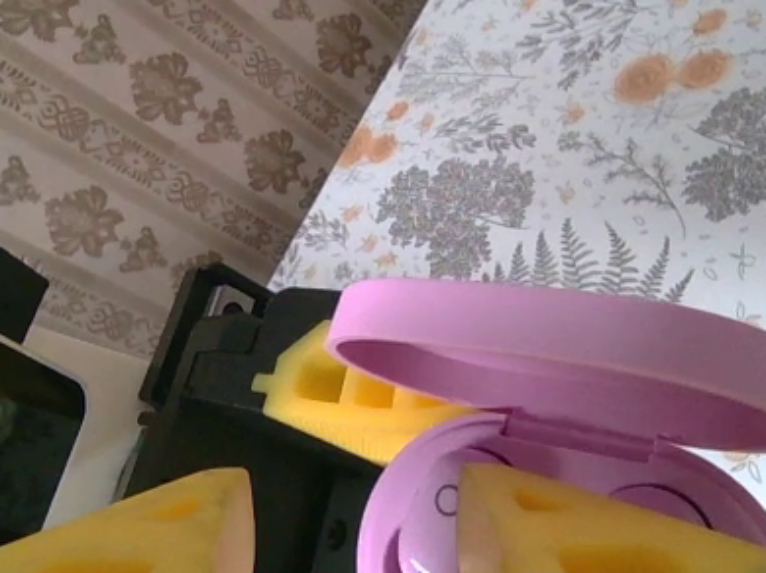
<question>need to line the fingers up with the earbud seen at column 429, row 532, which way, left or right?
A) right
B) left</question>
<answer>A</answer>
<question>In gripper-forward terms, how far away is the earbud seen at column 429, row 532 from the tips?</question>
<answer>0.2 in</answer>
